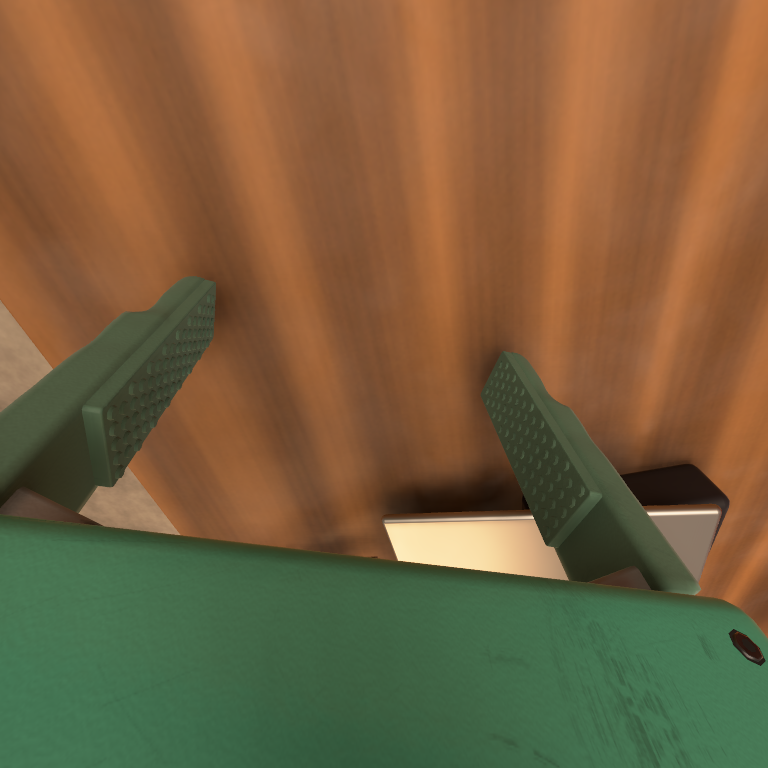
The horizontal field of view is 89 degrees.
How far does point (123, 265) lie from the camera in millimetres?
135

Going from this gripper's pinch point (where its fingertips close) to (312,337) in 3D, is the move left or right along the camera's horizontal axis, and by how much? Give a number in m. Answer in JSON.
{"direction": "left", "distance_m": 0.020}

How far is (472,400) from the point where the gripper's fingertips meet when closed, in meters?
0.059

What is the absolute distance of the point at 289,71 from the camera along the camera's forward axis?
10.9 cm

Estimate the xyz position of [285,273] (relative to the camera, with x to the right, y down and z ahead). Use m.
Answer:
(-0.035, -0.039, 0.139)

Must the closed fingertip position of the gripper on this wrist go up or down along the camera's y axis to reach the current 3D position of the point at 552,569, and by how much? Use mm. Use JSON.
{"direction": "down", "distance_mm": 104}

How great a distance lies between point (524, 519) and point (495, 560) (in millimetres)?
34

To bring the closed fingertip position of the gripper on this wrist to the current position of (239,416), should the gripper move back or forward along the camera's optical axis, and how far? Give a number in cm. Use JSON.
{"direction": "forward", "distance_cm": 2.6}

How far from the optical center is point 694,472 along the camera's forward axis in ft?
0.633

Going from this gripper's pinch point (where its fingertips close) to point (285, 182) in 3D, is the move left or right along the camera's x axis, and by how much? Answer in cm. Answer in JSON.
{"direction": "left", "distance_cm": 2.3}

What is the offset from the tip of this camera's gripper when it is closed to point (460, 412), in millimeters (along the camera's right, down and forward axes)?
(43, 28, 31)

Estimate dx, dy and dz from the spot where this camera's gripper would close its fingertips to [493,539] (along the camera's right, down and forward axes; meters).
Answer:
(0.059, 0.087, 0.036)

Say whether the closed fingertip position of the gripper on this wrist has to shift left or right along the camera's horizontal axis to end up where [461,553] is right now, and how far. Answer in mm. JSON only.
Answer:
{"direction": "right", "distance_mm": 46}

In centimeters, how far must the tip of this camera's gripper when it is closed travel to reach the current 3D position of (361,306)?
1.5

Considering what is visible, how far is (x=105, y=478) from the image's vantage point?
0.267 ft

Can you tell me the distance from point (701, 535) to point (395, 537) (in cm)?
12.9

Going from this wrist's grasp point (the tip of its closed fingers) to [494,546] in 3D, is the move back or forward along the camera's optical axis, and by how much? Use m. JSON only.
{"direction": "forward", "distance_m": 0.039}

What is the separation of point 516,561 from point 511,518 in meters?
0.032

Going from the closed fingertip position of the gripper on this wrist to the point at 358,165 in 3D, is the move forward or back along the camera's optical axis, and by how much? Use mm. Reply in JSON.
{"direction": "back", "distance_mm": 23}

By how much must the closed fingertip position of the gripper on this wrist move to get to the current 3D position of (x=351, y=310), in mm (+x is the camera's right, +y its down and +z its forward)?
(-4, -13, 2)
